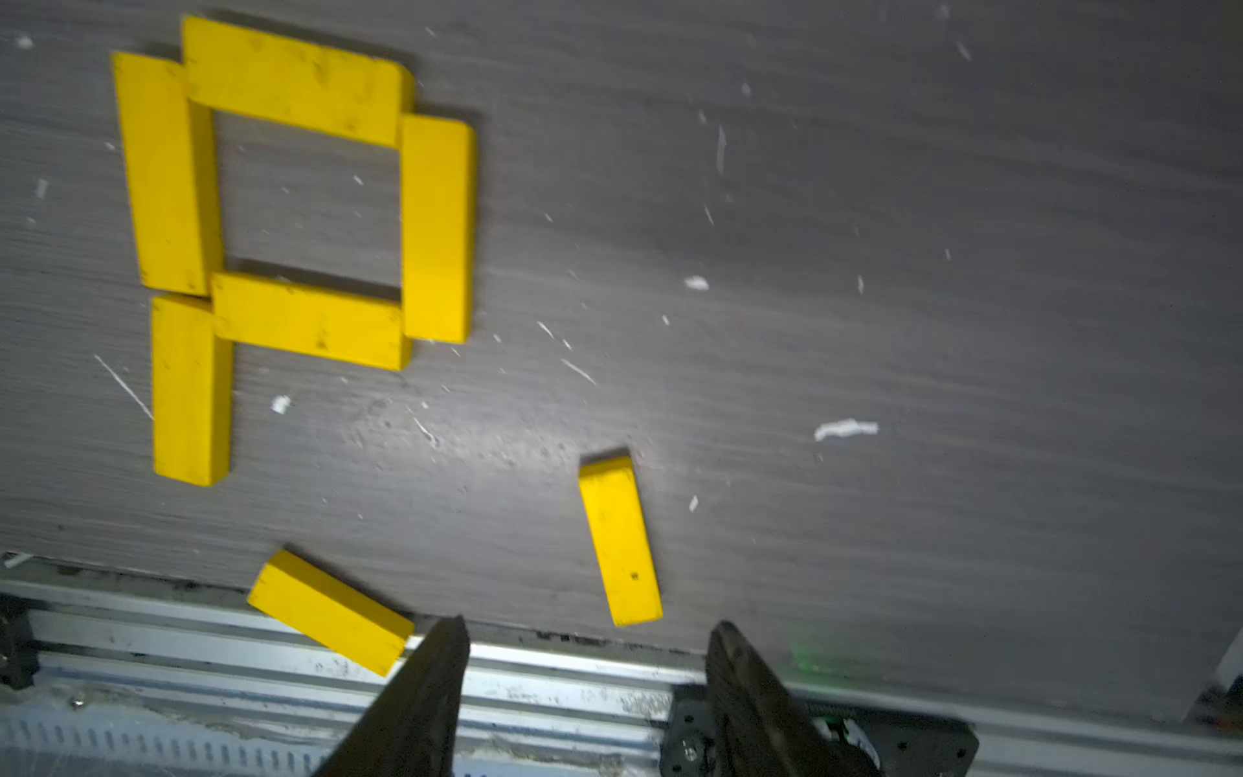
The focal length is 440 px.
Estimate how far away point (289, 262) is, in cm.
21.9
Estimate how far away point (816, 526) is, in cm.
24.6
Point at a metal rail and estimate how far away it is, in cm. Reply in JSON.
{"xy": [201, 632], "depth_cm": 27.9}
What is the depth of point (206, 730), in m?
0.298
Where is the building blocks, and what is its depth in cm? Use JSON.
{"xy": [306, 323], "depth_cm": 21.2}
